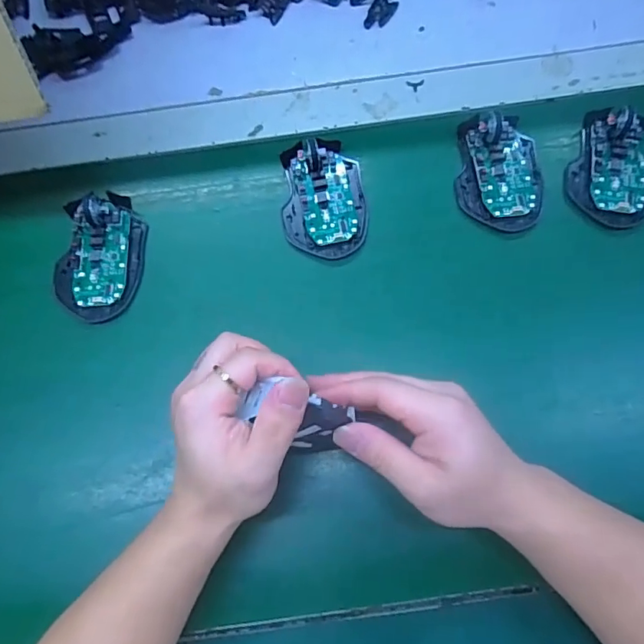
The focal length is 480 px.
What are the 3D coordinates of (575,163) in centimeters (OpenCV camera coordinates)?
(22.8, -14.2, 43.1)

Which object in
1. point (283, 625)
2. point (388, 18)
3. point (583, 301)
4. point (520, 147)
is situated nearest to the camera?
point (283, 625)

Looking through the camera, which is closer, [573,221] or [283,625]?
[283,625]

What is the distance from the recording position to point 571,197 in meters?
0.420

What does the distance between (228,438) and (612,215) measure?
1.206 feet

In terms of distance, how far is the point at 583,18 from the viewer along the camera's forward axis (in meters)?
0.484

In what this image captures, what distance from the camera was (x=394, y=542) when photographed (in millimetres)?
350

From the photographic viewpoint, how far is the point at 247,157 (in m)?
0.454

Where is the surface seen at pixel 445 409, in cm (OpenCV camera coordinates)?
(7.2, 5.2, 28.2)

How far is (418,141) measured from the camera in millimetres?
445

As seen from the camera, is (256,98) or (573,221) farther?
(256,98)

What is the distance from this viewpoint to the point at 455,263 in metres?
0.410

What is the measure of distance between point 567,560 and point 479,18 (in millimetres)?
497

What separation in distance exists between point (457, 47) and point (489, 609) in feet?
1.637

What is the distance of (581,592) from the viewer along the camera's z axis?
0.283 m

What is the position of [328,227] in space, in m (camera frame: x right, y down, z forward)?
(0.006, -0.082, 0.418)

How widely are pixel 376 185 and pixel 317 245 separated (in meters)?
0.080

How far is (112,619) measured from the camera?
10.80 inches

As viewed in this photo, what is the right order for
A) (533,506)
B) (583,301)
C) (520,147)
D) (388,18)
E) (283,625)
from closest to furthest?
(533,506) < (283,625) < (583,301) < (520,147) < (388,18)

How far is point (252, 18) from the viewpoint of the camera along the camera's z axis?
50.2 cm

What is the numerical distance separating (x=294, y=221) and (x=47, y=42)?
0.325 meters

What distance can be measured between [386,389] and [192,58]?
1.322 feet

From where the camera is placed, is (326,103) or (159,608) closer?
(159,608)
